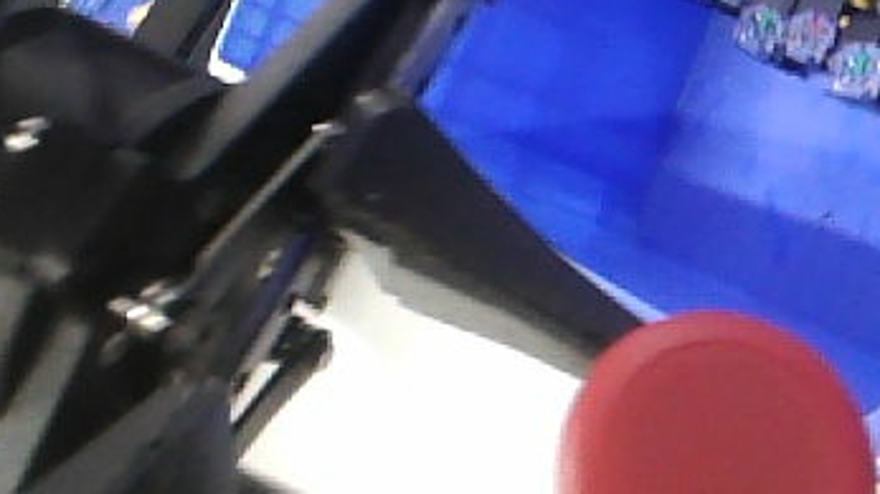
- What's the horizontal offset of the red button located at column 713, row 452 from the tool tip in this view? Tell me briefly.
- Something like 0.9 cm right.
- Estimate how much forward motion is left before the fingertips draw level with the red button located at column 713, row 452. Tell me briefly.
- Still 2.4 cm.
